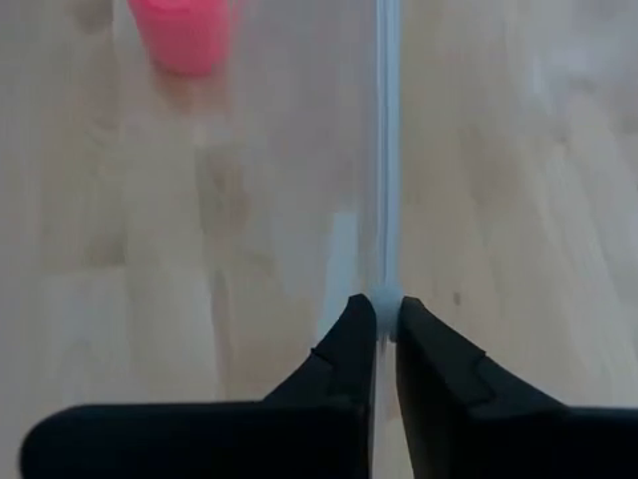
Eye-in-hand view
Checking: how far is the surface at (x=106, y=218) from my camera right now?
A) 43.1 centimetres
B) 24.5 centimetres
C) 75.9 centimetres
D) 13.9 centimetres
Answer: B)
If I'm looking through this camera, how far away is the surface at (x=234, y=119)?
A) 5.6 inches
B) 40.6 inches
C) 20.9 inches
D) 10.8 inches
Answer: D)
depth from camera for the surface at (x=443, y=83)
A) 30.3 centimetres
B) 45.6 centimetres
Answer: A)
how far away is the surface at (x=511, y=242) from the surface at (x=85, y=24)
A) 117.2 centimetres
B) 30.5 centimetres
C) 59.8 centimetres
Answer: B)
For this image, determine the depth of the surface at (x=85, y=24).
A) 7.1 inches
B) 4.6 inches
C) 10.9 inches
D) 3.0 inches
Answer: C)
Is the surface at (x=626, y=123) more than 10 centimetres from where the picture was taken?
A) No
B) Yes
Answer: B)
